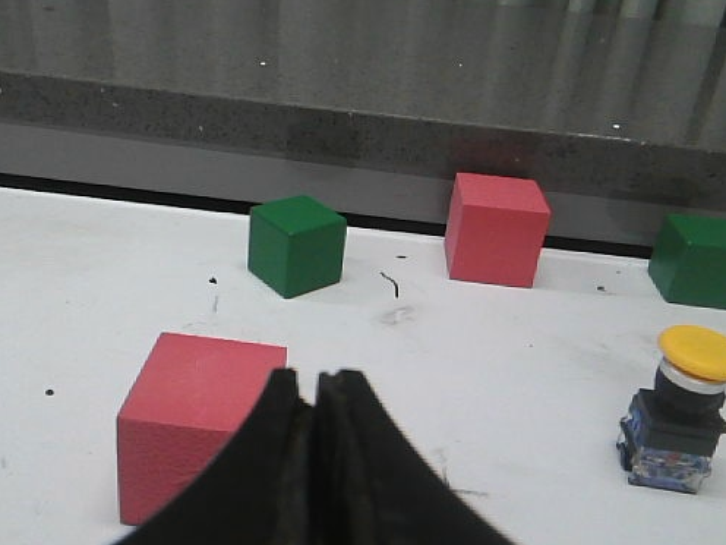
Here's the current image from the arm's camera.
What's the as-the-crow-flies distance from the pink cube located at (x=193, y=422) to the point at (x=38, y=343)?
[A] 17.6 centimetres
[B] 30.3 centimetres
A

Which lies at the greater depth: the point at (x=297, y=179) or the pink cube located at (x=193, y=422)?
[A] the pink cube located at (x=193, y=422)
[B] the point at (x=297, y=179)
B

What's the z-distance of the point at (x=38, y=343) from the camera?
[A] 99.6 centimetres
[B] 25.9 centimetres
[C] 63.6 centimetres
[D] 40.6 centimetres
D

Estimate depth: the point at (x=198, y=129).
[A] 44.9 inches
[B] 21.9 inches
B

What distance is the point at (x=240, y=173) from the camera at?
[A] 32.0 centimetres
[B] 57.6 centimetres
B

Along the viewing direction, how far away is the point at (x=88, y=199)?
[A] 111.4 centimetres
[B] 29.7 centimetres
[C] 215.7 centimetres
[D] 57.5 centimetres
D

